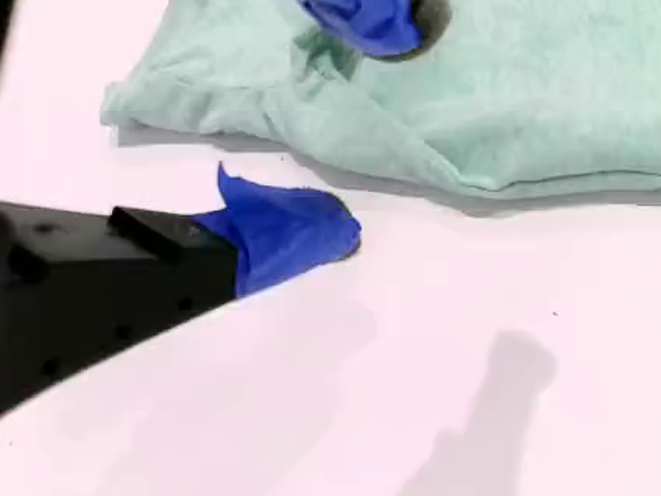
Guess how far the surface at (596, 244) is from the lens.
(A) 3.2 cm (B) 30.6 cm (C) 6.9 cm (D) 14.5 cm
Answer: (D)
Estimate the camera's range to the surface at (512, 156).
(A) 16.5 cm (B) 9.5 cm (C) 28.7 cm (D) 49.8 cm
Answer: (A)
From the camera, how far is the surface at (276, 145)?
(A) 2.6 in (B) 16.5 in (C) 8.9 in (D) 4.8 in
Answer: (C)
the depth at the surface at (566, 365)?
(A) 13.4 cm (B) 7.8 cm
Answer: (A)
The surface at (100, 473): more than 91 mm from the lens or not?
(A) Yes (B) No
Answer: (A)
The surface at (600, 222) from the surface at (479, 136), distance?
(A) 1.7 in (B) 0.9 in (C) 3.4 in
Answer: (A)
